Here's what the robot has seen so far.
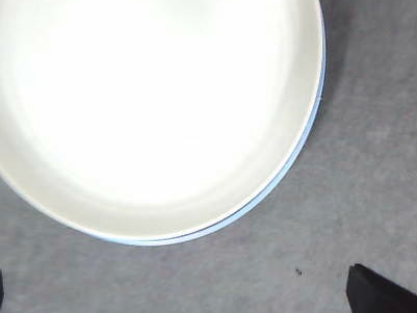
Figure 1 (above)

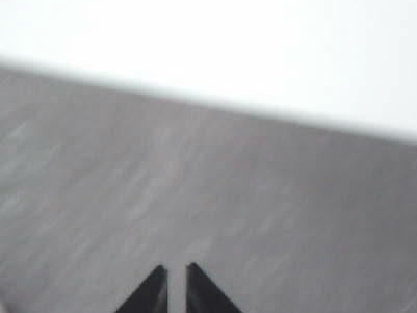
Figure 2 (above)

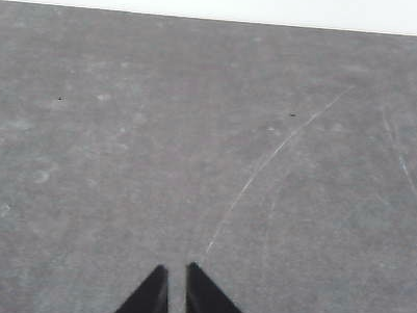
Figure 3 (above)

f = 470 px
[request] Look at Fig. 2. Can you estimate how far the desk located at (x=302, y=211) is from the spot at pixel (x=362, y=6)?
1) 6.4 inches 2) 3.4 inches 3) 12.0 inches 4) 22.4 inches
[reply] 3
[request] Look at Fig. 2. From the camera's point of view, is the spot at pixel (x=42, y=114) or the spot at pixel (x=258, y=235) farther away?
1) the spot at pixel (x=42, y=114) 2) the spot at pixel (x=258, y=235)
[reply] 1
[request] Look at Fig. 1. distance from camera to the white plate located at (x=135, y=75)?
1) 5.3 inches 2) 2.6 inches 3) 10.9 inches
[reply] 3
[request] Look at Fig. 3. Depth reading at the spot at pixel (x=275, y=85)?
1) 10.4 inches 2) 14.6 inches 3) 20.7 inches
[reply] 3
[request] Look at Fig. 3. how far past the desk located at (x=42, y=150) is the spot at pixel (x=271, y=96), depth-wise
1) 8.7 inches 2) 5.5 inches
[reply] 2
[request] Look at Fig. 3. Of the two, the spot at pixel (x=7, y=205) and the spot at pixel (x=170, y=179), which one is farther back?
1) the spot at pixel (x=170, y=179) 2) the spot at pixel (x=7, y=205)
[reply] 1
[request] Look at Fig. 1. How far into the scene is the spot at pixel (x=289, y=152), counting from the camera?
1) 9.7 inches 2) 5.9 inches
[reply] 1
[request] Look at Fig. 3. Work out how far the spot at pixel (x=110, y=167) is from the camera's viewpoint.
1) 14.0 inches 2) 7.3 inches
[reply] 1
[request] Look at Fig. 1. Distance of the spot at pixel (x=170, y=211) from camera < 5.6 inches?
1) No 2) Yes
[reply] 1
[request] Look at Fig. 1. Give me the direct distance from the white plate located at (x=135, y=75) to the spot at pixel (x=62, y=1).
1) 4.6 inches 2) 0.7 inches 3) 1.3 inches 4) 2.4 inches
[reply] 4
